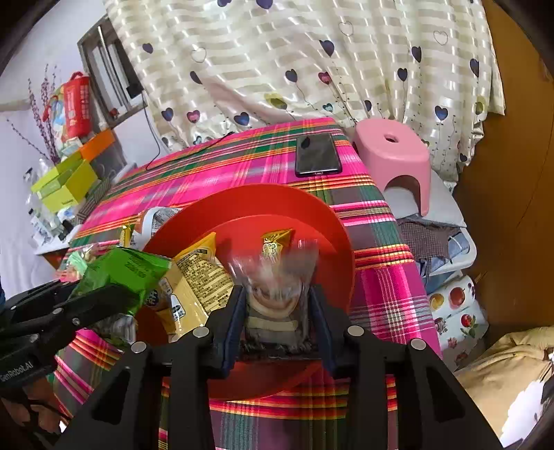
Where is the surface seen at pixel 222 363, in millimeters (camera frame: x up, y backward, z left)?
(-46, -66, 20)

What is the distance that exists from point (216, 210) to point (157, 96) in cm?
56.3

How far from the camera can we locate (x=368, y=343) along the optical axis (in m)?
0.066

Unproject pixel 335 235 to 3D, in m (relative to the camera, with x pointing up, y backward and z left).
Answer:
(0.000, -0.192, -0.054)

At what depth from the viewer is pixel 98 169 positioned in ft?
2.022

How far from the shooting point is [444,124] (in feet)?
1.503

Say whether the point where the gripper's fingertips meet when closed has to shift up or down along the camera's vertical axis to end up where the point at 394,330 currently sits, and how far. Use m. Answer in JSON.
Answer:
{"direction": "down", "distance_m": 0.044}

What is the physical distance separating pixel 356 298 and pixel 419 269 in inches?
16.72

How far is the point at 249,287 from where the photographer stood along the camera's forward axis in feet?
0.373

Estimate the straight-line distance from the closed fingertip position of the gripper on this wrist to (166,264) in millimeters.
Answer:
85

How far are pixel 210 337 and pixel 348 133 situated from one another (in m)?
0.709

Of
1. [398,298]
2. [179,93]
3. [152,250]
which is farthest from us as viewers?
[179,93]

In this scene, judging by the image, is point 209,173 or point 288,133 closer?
point 209,173

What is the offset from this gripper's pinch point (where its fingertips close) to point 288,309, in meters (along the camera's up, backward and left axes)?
(-0.002, 0.023, -0.005)

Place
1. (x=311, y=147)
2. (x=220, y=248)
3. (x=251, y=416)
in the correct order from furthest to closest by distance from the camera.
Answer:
(x=311, y=147) > (x=220, y=248) > (x=251, y=416)

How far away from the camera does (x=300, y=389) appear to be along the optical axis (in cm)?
13.4

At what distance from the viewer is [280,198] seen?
0.778 ft

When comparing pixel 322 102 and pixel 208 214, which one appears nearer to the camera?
pixel 208 214

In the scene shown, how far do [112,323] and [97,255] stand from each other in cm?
31.2

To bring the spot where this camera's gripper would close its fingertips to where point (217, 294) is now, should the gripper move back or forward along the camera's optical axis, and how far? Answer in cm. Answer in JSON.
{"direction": "forward", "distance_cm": 3.2}

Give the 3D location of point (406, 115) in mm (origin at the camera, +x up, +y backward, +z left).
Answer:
(408, -541, -444)

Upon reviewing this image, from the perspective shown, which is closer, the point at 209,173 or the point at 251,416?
the point at 251,416

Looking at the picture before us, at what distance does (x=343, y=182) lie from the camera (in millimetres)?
295

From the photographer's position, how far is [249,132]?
54.6cm

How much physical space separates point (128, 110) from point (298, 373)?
102.6cm

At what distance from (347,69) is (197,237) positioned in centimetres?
64.9

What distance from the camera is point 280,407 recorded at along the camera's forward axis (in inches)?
4.97
